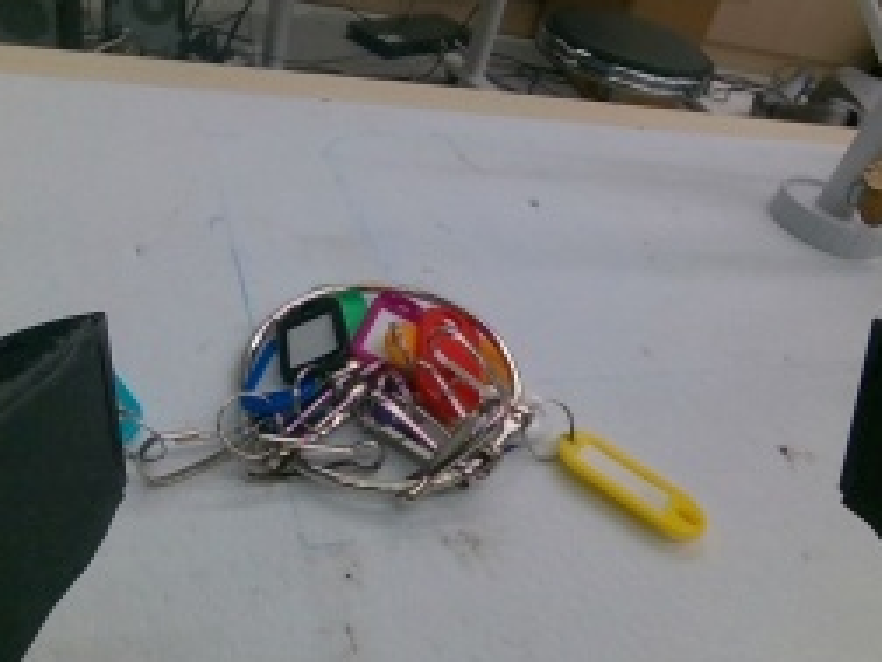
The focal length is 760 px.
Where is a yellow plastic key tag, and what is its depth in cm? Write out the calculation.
Position in the image: (659, 506)
Opposite edges: (564, 439), (701, 531)
Span in pixels = √((701 - 564)² + (531 - 439)²) = 165 px
Actual span ≈ 4.6 cm
Depth = focal length · actual span / span in pixels = 760 · 4.6 / 165 = 21.2 cm
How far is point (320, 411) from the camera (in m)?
0.207
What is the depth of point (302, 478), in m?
0.203
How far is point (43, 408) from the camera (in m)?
0.071
